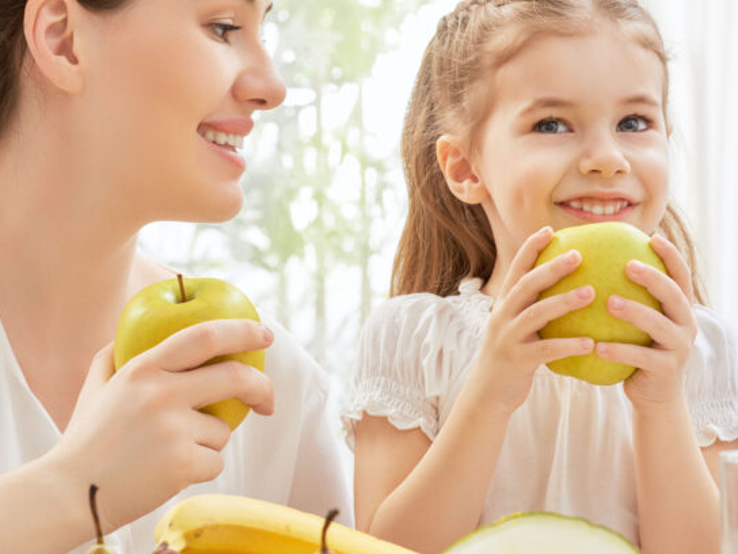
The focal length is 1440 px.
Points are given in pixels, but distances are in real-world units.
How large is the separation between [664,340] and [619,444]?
1.46ft

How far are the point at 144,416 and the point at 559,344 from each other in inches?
19.8

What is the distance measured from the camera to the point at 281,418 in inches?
66.7

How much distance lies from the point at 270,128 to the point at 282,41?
0.58ft

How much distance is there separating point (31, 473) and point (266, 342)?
0.70 feet

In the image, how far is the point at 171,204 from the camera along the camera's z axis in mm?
1546

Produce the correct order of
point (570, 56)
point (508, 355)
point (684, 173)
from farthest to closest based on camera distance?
point (684, 173), point (570, 56), point (508, 355)

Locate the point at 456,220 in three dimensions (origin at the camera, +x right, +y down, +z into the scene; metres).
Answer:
(0.12, -0.08, 2.05)

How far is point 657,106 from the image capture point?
180cm

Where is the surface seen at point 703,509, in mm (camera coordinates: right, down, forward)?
(373, 260, 1617)

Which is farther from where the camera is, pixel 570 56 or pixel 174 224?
pixel 174 224

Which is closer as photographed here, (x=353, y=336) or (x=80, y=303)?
(x=80, y=303)

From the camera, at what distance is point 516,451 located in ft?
6.05

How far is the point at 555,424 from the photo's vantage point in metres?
1.87

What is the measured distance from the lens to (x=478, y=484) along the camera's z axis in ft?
5.32

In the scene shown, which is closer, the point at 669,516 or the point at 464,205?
the point at 669,516

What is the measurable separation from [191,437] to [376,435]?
29.0 inches

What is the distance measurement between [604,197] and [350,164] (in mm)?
1127

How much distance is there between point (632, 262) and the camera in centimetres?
141

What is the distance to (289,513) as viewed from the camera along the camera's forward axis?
1.16m

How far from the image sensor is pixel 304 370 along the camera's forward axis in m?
1.72

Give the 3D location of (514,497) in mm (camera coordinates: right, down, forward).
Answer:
(184, 278, 1820)

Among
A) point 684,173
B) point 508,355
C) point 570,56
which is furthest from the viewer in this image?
point 684,173
